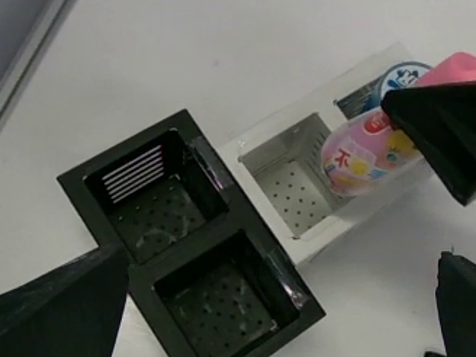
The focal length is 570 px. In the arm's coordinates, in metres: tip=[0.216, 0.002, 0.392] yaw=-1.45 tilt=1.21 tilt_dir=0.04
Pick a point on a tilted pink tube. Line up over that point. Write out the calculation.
Tilted pink tube: pixel (363, 153)
Where the gripper would land: (210, 346)
Offset right in the image ≈ 0.083 m
Offset up in the image ≈ 0.111 m
Image right, in the arm's axes = (cos(yaw), sin(yaw)) = (cos(-1.45), sin(-1.45)) = (0.121, -0.993)
Image up, in the arm's axes = (-sin(yaw), cos(yaw)) = (0.993, 0.121)
Move = offset right × image right + offset up × image up = 0.083 × (0.121, -0.993) + 0.111 × (0.993, 0.121) = (0.120, -0.069) m
New position = tip + move = (0.216, 0.002) + (0.120, -0.069) = (0.336, -0.067) m
Distance to move = √(0.120² + (-0.069)²) = 0.138 m
Already lined up (within 0.02 m)? 0.138 ≥ 0.02, so no
